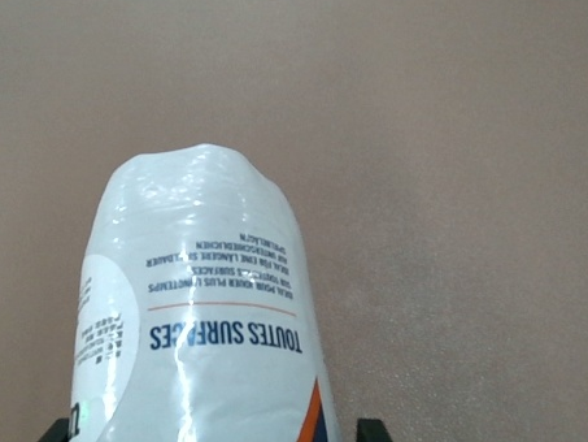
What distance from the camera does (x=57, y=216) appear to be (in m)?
0.243

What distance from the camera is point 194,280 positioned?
0.419 ft

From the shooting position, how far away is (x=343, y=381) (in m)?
0.173

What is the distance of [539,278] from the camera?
184 mm

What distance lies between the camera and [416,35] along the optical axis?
27.2 centimetres

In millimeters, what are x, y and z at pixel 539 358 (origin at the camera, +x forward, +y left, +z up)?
(168, -80, -45)

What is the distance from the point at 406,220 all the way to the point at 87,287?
0.126m

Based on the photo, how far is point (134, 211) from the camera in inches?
5.73

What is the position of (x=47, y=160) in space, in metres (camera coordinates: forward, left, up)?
(0.268, 0.135, 0.033)

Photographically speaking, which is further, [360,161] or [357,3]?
[357,3]

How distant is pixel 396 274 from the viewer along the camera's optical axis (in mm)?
194

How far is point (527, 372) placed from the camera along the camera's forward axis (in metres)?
0.166

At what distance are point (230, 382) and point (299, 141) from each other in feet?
0.490

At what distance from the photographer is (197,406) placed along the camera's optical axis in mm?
111

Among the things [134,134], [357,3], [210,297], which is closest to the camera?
[210,297]

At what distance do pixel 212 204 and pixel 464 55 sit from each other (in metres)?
0.172

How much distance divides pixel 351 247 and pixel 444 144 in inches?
2.54

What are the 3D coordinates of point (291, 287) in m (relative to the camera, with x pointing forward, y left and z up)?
(0.141, 0.001, -0.019)

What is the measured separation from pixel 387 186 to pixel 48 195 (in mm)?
169

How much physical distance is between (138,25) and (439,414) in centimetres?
29.1

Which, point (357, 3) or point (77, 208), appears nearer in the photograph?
point (77, 208)

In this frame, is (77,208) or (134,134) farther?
(134,134)

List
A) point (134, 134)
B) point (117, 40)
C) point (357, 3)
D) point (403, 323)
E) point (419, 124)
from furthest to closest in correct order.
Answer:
point (117, 40) → point (357, 3) → point (134, 134) → point (419, 124) → point (403, 323)
